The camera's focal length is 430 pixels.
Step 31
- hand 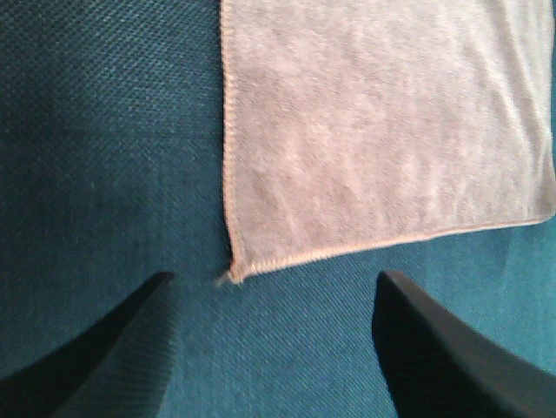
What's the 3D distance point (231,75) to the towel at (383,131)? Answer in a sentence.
The real-world distance between point (231,75) and the towel at (383,131) is approximately 10.0 centimeters.
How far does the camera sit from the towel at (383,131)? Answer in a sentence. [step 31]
The distance between the lens and the towel at (383,131) is 23.8 centimeters.
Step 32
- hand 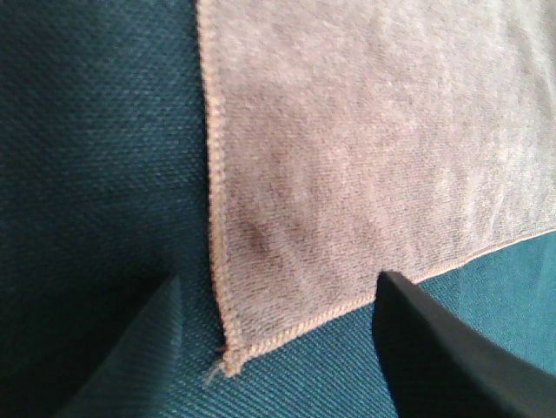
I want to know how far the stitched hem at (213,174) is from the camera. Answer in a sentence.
Along the camera's viewing axis, the stitched hem at (213,174) is 12.6 centimeters out.
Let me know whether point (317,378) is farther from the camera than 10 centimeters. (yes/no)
yes
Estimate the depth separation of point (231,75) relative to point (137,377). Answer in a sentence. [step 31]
Compared with point (137,377), point (231,75) is farther from the lens by 8.9 centimeters.
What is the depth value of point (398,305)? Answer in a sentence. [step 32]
In camera coordinates, point (398,305) has a depth of 10.1 centimeters.
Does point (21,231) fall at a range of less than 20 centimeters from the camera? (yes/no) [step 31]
yes
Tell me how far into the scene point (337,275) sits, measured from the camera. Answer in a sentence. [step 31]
The distance from the camera to point (337,275) is 22.2 centimeters.
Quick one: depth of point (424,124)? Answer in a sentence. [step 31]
From where the picture was taken, point (424,124) is about 26.3 centimeters away.
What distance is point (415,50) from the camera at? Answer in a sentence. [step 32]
The distance from the camera to point (415,50) comes out to 18.1 centimeters.
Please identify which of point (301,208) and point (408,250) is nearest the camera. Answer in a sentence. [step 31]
When point (301,208) and point (408,250) are compared by distance to the camera, the closer is point (301,208).
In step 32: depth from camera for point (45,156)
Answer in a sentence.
Point (45,156) is at a depth of 9.9 centimeters.
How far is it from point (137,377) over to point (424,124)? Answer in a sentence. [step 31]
Taking depth into account, point (137,377) and point (424,124) are 22.6 centimeters apart.
